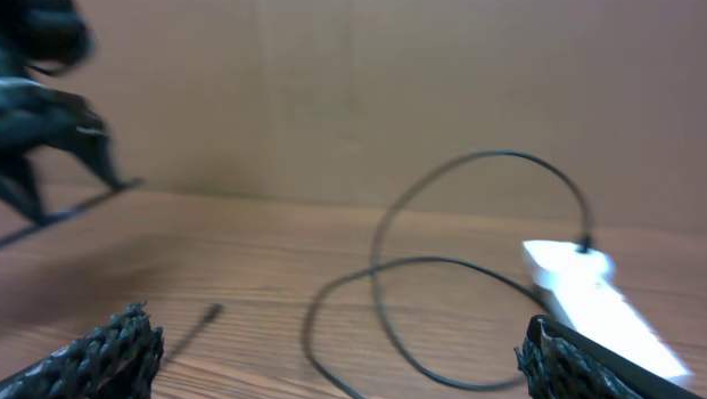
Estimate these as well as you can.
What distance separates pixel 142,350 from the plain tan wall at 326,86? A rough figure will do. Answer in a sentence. Taking depth into account, pixel 142,350 and the plain tan wall at 326,86 are 56 centimeters apart.
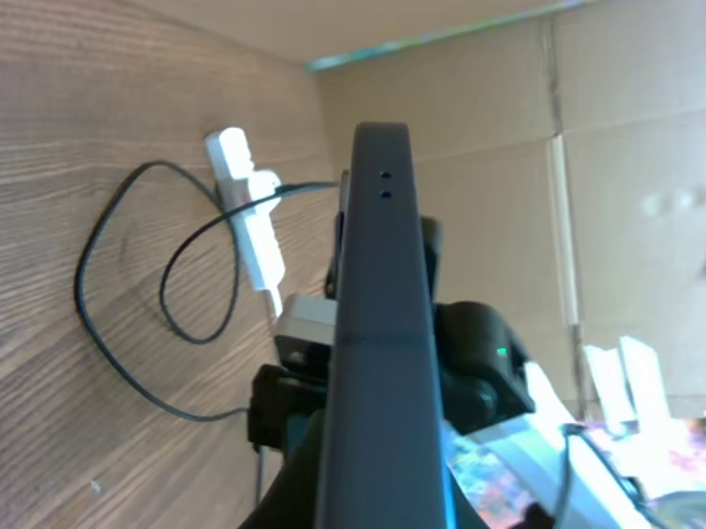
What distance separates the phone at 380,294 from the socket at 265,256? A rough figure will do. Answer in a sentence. Taking depth into account, the phone at 380,294 and the socket at 265,256 are 55 centimeters apart.
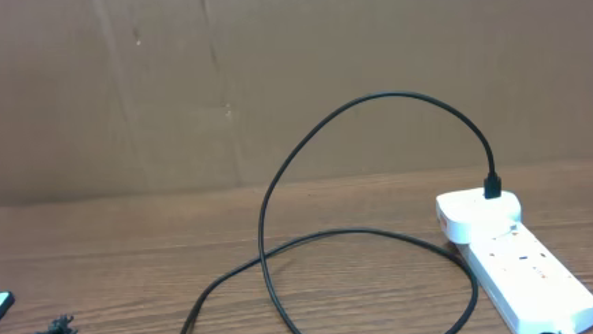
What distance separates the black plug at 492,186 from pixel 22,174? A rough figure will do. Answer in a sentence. Taking depth into account, the black plug at 492,186 and pixel 22,174 are 68 centimeters apart.
